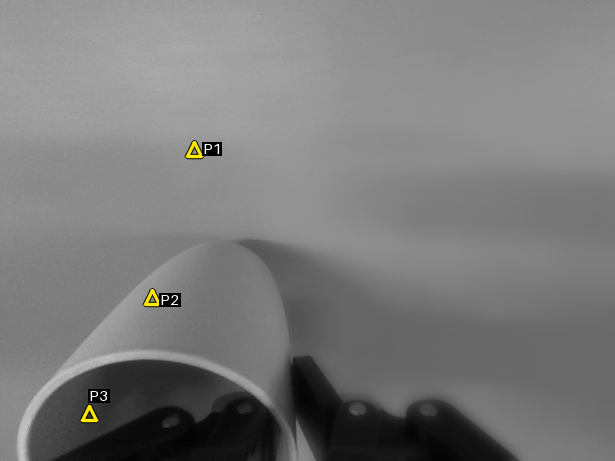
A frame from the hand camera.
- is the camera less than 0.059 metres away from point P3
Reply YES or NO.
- NO.
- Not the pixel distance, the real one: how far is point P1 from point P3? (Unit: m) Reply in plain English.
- Estimated: 0.126 metres.
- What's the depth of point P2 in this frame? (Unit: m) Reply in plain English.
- Point P2 sits about 0.134 metres away.
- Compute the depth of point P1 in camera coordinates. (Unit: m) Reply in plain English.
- Roughly 0.214 metres from the viewpoint.
